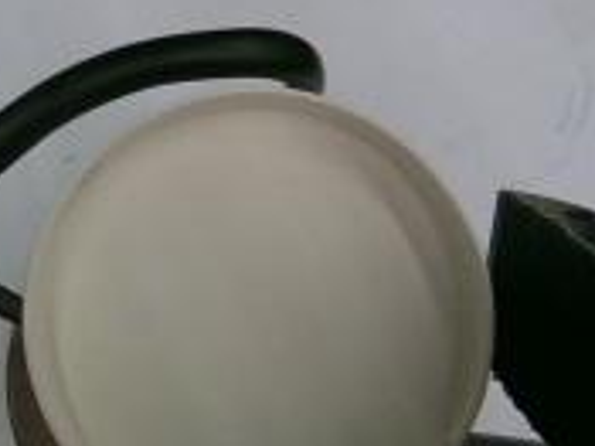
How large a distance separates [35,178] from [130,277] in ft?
0.483

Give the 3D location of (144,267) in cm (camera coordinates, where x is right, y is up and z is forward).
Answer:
(-1.8, -0.5, 8.6)

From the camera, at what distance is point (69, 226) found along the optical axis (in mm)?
85

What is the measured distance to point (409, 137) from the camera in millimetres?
246

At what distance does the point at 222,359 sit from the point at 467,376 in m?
0.029

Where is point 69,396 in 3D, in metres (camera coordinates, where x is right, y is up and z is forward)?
(-0.026, -0.020, 0.080)

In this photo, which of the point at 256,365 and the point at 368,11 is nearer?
the point at 256,365

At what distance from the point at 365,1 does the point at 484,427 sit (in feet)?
0.458

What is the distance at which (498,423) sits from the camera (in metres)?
0.230

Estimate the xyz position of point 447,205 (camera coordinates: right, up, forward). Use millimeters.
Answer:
(17, 2, 93)

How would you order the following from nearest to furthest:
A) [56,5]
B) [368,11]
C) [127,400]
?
[127,400] → [56,5] → [368,11]

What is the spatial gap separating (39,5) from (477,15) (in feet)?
0.468

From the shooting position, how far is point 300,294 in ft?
0.290

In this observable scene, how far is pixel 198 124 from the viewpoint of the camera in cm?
9.0

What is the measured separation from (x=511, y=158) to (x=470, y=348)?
17.1cm

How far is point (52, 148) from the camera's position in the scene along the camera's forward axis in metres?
0.221

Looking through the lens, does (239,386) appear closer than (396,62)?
Yes

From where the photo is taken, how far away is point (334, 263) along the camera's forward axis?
0.090 meters

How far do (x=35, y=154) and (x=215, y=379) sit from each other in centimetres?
15.8

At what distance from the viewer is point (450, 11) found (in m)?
0.259

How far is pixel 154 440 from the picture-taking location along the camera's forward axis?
8.1 centimetres

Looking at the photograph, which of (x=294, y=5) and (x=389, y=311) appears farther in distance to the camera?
(x=294, y=5)

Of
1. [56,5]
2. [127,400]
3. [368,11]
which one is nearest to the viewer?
[127,400]
